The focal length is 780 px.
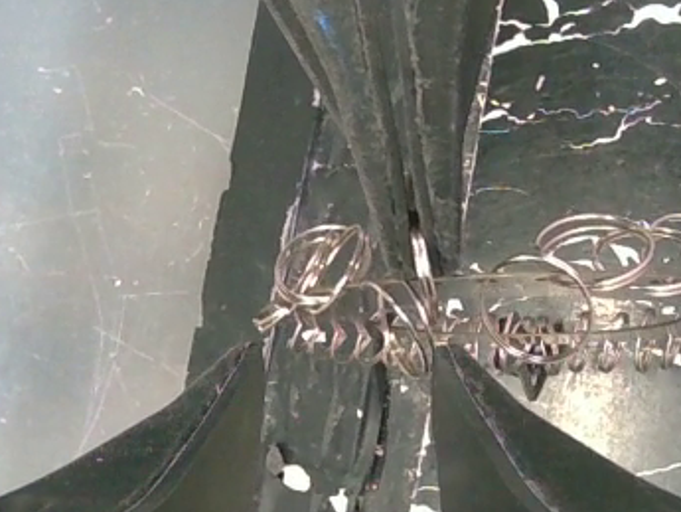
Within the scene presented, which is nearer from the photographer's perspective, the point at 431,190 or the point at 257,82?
the point at 431,190

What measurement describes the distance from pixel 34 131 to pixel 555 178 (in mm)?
388

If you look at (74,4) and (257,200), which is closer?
(257,200)

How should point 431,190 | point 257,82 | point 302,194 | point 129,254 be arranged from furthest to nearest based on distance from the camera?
point 129,254
point 257,82
point 302,194
point 431,190

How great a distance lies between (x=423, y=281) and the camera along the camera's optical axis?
0.465ft

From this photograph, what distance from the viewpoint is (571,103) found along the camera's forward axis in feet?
1.17

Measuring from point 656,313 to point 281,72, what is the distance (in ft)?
0.81

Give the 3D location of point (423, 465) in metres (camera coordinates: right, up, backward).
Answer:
(0.040, -0.101, -0.371)

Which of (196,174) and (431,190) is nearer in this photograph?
(431,190)

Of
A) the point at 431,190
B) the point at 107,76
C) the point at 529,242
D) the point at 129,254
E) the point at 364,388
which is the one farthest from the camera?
the point at 107,76

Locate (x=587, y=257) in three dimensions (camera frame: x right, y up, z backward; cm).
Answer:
(11.0, -0.1, -34.2)

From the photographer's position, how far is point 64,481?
8.2 cm

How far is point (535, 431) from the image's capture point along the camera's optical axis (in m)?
0.10

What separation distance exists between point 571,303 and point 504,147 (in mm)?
82

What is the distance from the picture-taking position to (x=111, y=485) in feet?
0.26

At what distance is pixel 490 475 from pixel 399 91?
0.07 m

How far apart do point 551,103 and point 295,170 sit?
5.72 inches

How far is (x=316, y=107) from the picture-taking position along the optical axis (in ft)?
1.42

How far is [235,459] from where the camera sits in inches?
4.32

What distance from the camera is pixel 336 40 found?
122mm

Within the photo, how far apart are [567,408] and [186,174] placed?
0.873ft

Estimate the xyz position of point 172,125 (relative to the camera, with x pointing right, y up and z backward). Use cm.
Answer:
(-10.5, 8.2, -49.0)

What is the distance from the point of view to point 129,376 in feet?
1.57
